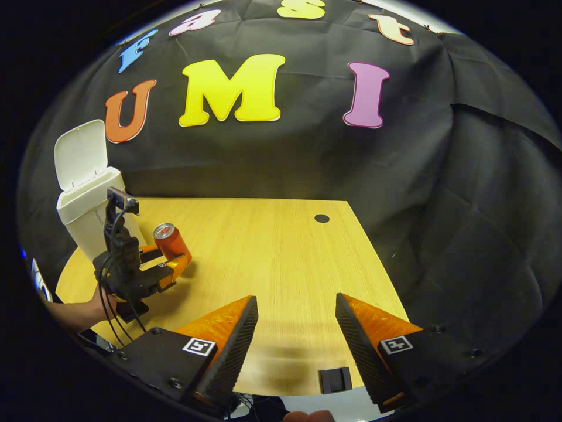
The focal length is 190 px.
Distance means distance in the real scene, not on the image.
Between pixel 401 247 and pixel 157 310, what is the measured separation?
40.78 inches

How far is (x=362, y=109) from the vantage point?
0.49 meters

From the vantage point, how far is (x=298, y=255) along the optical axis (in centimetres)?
49.5

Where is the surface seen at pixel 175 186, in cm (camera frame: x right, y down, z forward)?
(-44.2, -11.7, 69.0)

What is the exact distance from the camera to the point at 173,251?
33.6cm

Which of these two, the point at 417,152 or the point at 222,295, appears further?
the point at 417,152

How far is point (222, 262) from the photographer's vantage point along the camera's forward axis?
0.46 m

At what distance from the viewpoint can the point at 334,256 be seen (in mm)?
489

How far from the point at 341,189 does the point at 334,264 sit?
1.201 feet

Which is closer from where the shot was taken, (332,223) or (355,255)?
(355,255)

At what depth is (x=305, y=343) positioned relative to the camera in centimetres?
26.7

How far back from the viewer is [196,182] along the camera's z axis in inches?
26.90

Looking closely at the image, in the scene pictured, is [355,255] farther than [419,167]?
No

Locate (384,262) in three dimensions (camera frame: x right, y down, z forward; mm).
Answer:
(590, 335, 913)

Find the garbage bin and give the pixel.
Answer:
(88, 214)

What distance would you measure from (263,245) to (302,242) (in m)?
0.12

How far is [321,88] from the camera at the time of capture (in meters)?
0.46

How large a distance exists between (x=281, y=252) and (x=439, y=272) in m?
0.68
